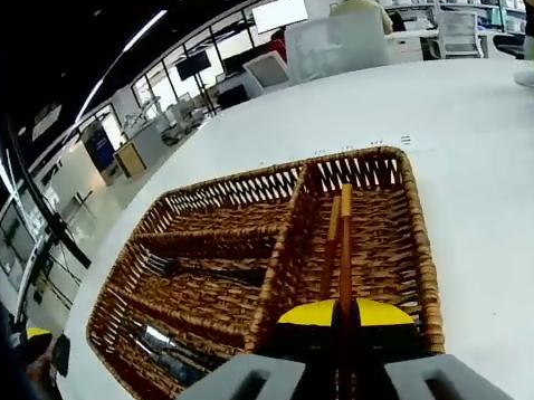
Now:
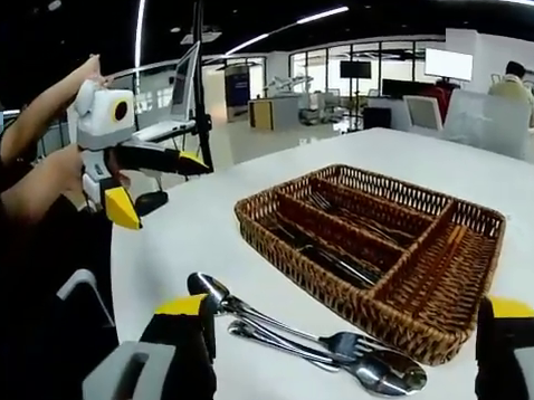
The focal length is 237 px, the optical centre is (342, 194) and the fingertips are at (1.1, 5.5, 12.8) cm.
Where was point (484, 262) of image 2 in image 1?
[403, 239]
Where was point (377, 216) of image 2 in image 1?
[219, 250]
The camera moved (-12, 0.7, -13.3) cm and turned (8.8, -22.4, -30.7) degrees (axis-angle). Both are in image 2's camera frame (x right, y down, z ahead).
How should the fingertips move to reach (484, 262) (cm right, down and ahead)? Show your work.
Same point in image 1: (403, 239)
Lens distortion: too large to triangulate
Estimated depth ≈ 28.2 cm
Right of the camera ≈ 20.0 cm
Down from the camera ≈ 9.5 cm
From the fingertips = (right, down, depth) - fingertips = (20.0, 9.5, 28.2) - (1.1, 5.5, 12.8) = (18.9, 4.0, 15.4) cm
Would the fingertips close on that exact spot? no
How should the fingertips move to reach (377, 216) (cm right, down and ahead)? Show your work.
Same point in image 1: (219, 250)
Lens distortion: too large to triangulate
Estimated depth ≈ 37.9 cm
Right of the camera = (x - centre x) · depth / focal length = (377 - 342) · 37.9 / 237 = 5.6 cm
Down from the camera = (y - centre y) · depth / focal length = (216 - 194) · 37.9 / 237 = 3.5 cm
From the fingertips = (right, down, depth) - fingertips = (5.6, 3.5, 37.9) - (1.1, 5.5, 12.8) = (4.5, -2.0, 25.1) cm
Would the fingertips close on that exact spot? no
